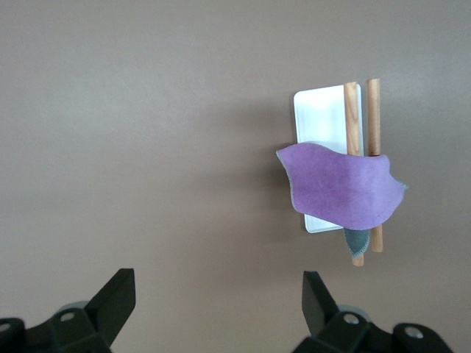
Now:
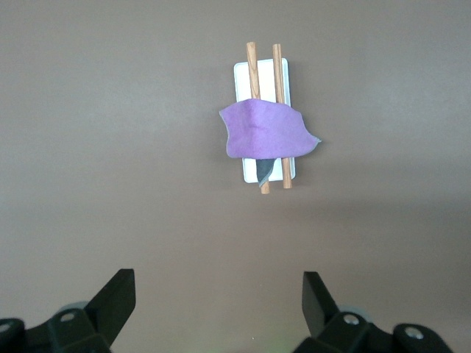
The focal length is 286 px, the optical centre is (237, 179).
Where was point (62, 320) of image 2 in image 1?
on the gripper
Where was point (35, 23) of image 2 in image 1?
[16, 41]
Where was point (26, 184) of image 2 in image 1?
[25, 253]
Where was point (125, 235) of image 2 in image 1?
[161, 302]
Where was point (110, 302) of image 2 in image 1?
on the gripper
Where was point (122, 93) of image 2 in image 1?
[148, 132]
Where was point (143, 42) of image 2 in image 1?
[174, 65]
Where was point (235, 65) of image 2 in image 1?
[298, 93]
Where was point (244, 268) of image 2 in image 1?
[303, 323]
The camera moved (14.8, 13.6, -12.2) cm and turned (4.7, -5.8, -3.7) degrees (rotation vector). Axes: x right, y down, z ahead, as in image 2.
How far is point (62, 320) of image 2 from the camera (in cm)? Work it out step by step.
Match in image 1: it moves with the camera, so can't triangulate
Depth ≈ 10.5 cm
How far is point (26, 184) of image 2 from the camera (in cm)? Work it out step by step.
Match in image 1: (25, 253)
Lens distortion: small
With the camera's turn undone = (25, 253) rotated by (-4.7, 5.8, 3.7) degrees = (58, 260)
Shift in y = 260 - 184 = 76 px
Pixels from centre = 260 - 179 = 81 px
Depth = (focal length · move down - pixels from centre · move ahead) / shift = (286 · 13.6 - 81 · (-12.2)) / 76 = (3889.6 - (-988.2)) / 76 = 4877.8 / 76 = 64.2 cm
